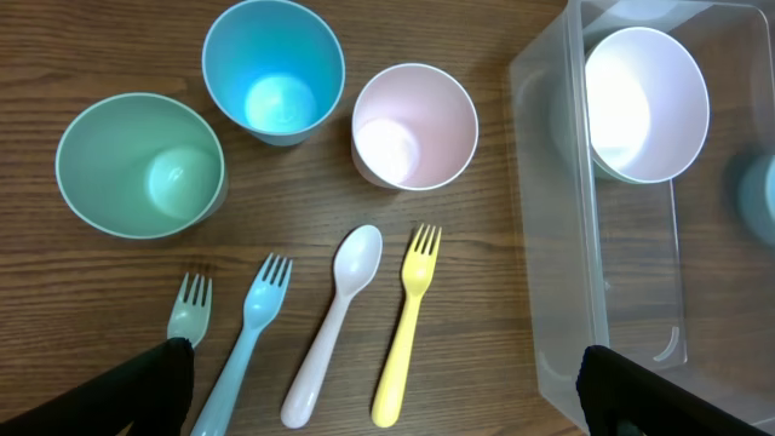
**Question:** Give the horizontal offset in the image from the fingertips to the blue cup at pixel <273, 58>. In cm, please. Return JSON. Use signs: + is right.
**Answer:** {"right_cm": -8.0}

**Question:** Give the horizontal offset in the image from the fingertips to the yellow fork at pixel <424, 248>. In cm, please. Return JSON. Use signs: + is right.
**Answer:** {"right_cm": 2.9}

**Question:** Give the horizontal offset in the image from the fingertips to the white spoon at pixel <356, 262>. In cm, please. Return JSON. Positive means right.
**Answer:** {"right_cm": -2.4}

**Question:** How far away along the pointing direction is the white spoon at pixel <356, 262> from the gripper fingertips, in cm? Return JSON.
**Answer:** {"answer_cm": 18.2}

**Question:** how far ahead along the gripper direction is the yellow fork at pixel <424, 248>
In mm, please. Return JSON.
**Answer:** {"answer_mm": 204}

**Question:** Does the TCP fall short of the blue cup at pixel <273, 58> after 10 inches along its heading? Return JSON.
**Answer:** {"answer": false}

